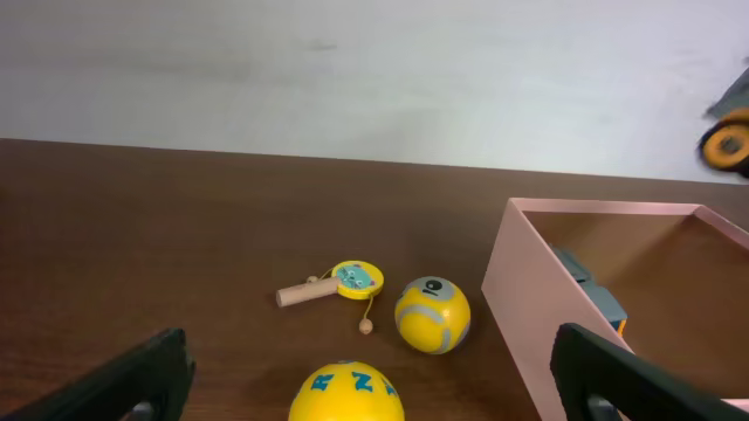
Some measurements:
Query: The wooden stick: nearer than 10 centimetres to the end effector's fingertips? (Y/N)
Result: N
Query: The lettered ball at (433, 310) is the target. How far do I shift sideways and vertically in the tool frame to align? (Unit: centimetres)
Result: right 4.2 centimetres; down 11.2 centimetres
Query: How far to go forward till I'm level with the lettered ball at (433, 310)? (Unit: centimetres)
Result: around 14.3 centimetres
